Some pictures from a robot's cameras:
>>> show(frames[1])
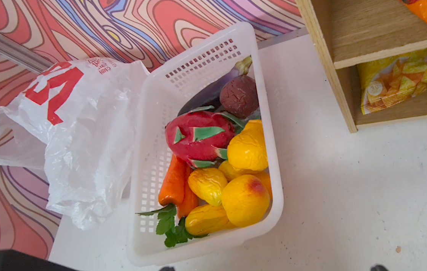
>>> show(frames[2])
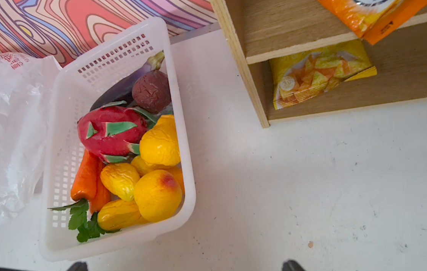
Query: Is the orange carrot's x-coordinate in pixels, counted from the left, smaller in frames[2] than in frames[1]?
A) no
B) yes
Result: B
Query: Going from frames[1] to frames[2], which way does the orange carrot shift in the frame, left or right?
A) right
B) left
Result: B
